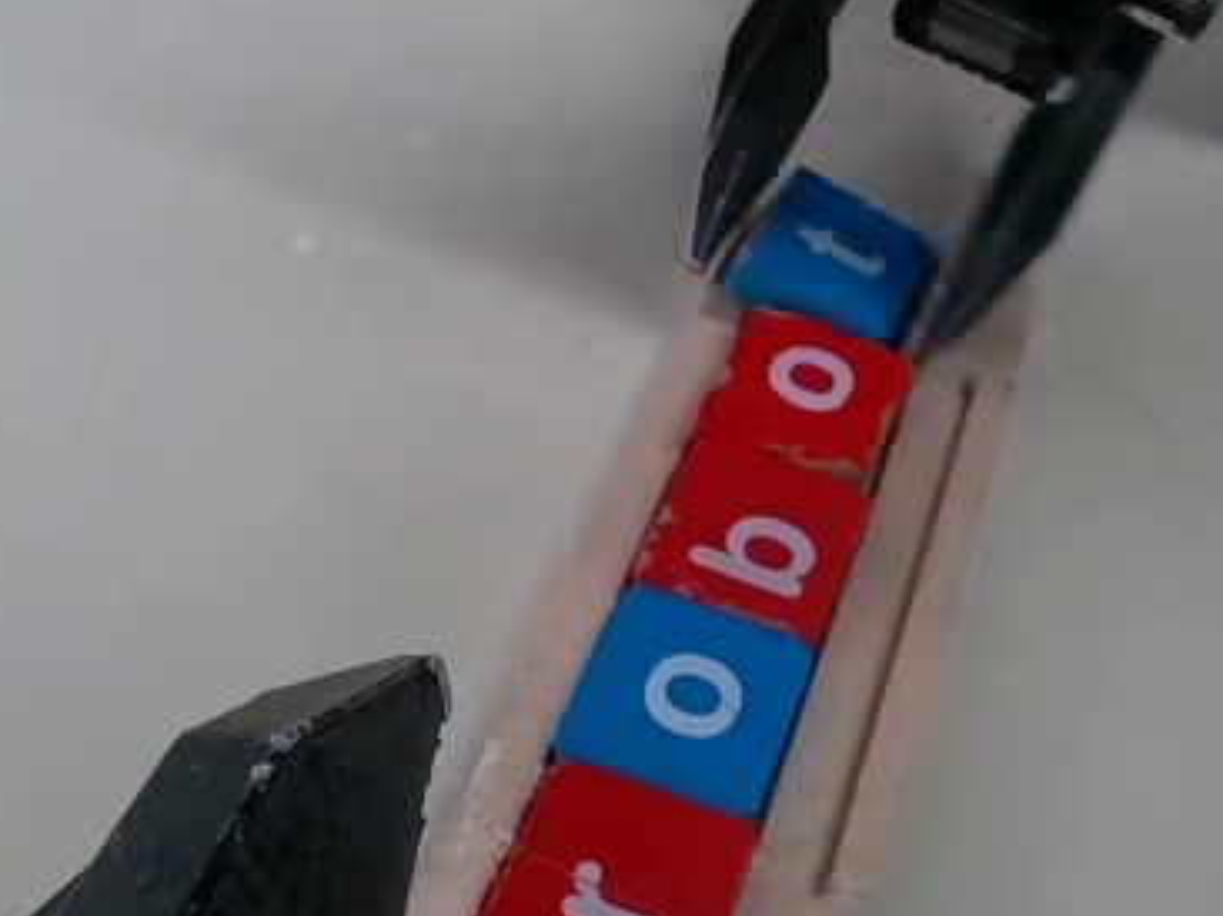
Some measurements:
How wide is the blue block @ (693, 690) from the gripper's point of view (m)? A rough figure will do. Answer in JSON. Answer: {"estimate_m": 0.03}
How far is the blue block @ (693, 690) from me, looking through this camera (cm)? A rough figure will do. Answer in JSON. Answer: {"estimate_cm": 20}
